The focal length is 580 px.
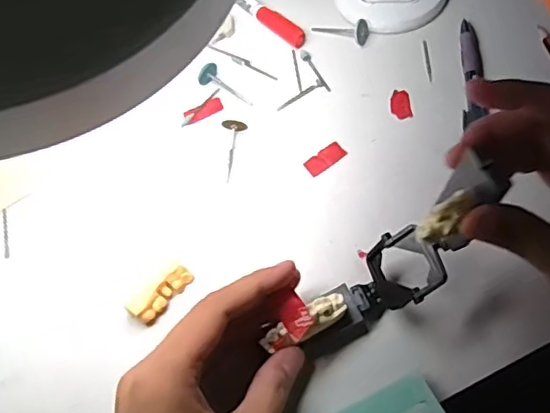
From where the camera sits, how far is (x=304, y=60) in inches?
17.79

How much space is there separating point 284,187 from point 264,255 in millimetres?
51

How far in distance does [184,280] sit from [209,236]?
0.03m

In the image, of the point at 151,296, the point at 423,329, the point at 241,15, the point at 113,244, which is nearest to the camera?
the point at 423,329

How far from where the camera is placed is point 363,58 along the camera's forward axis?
1.455ft

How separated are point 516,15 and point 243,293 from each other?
313 millimetres

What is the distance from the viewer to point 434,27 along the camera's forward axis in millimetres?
442

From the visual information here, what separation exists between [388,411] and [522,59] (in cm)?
27.3

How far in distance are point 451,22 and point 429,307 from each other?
0.23 m

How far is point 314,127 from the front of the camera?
0.42m

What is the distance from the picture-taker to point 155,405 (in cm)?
27.4

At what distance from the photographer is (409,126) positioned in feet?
1.32

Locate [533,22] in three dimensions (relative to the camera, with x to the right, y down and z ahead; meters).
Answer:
(0.205, -0.147, 0.427)

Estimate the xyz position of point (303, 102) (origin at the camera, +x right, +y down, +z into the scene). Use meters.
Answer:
(0.022, -0.078, 0.432)

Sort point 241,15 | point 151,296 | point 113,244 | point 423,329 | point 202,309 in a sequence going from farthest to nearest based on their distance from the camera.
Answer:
1. point 241,15
2. point 113,244
3. point 151,296
4. point 423,329
5. point 202,309

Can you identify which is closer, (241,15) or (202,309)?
(202,309)

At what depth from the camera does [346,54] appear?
1.472ft

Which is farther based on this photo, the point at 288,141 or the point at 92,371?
the point at 288,141

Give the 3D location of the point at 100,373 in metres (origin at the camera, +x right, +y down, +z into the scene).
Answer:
(-0.100, 0.097, 0.375)

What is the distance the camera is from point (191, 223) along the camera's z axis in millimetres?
401

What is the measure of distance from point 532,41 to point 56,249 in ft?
1.23

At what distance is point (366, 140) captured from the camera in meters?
0.41
